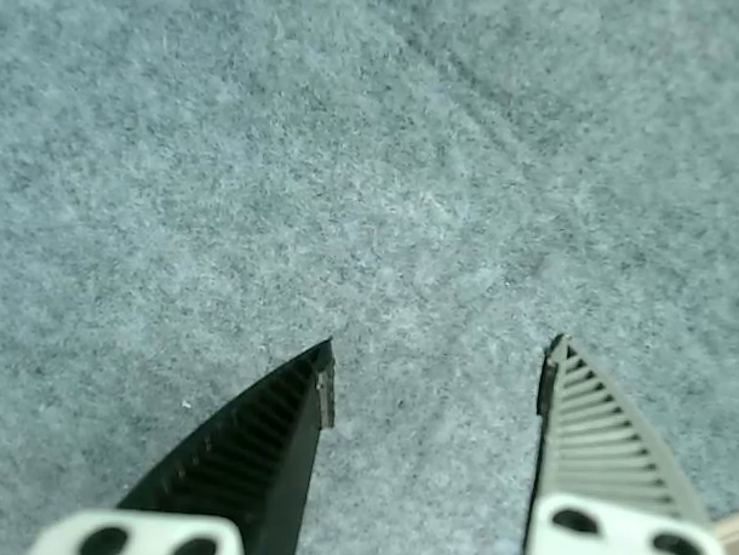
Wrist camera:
What distance separates point (102, 428) from point (276, 411)? Use mm. A rough figure will do. Don't use digits.
eighty-six millimetres
How much distance separates the camera from point (34, 258)? Use mm. A rough figure will do. Don't use digits.
one hundred forty-seven millimetres
Tell me how far into the scene point (276, 411) sits, measured from the camera. Use mm. A rough figure will do. Don't use digits.
one hundred three millimetres
Between point (102, 428) and point (195, 116), which is further from where the shot was taken?
point (102, 428)
What distance is point (250, 79) from the camera at? Use mm. A rough figure will do. Don't use digits.
one hundred thirty-six millimetres
